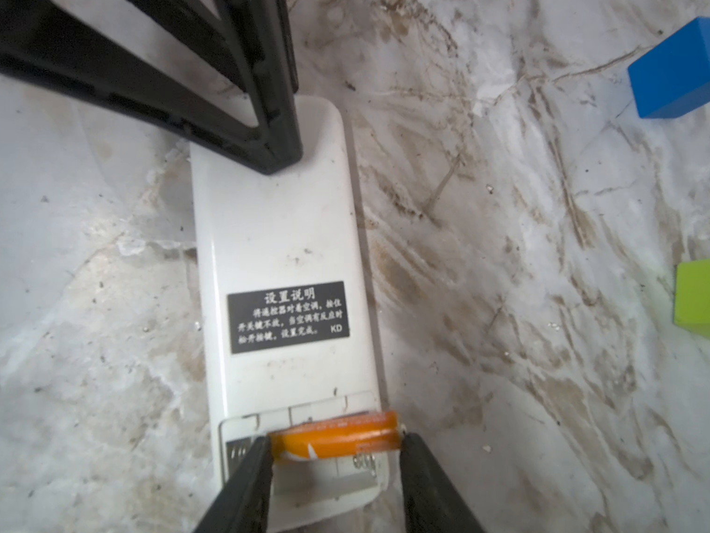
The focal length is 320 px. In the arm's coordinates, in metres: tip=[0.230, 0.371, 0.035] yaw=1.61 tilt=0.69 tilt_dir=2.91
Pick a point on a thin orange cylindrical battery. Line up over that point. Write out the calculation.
Thin orange cylindrical battery: at (367, 432)
Where the gripper would land: (333, 451)
Offset right in the picture: about 0.008 m
Offset up in the picture: about 0.007 m
Picture right, in the arm's axes = (cos(yaw), sin(yaw)) = (cos(1.61), sin(1.61)) = (-0.039, 0.999)
Picture up, in the arm's axes = (-sin(yaw), cos(yaw)) = (-0.999, -0.039)
Move = offset right * picture right + offset up * picture up = 0.008 * (-0.039, 0.999) + 0.007 * (-0.999, -0.039) = (-0.007, 0.008) m
New position = tip + move = (0.230, 0.371) + (-0.007, 0.008) = (0.223, 0.379) m
Length of the move = sqrt((-0.007)^2 + 0.008^2) = 0.011 m
Already lined up (within 0.02 m)? 0.011 < 0.02, so yes
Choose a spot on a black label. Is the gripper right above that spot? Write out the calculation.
Black label: at (277, 317)
Where the gripper would land: (333, 451)
Offset right in the picture: about -0.018 m
Offset up in the picture: about 0.038 m
Picture right, in the arm's axes = (cos(yaw), sin(yaw)) = (cos(1.61), sin(1.61)) = (-0.039, 0.999)
Picture up, in the arm's axes = (-sin(yaw), cos(yaw)) = (-0.999, -0.039)
Move = offset right * picture right + offset up * picture up = -0.018 * (-0.039, 0.999) + 0.038 * (-0.999, -0.039) = (-0.037, -0.019) m
New position = tip + move = (0.230, 0.371) + (-0.037, -0.019) = (0.193, 0.352) m
Length of the move = sqrt((-0.037)^2 + (-0.019)^2) = 0.042 m
Lined up (within 0.02 m)? 0.042 >= 0.02, so no
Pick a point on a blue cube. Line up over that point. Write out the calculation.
Blue cube: at (697, 67)
Where the gripper would land: (333, 451)
Offset right in the picture: about 0.174 m
Offset up in the picture: about 0.147 m
Picture right, in the arm's axes = (cos(yaw), sin(yaw)) = (cos(1.61), sin(1.61)) = (-0.039, 0.999)
Picture up, in the arm's axes = (-sin(yaw), cos(yaw)) = (-0.999, -0.039)
Move = offset right * picture right + offset up * picture up = 0.174 * (-0.039, 0.999) + 0.147 * (-0.999, -0.039) = (-0.154, 0.168) m
New position = tip + move = (0.230, 0.371) + (-0.154, 0.168) = (0.076, 0.539) m
Length of the move = sqrt((-0.154)^2 + 0.168^2) = 0.228 m
Already lined up (within 0.02 m)? 0.228 >= 0.02, so no
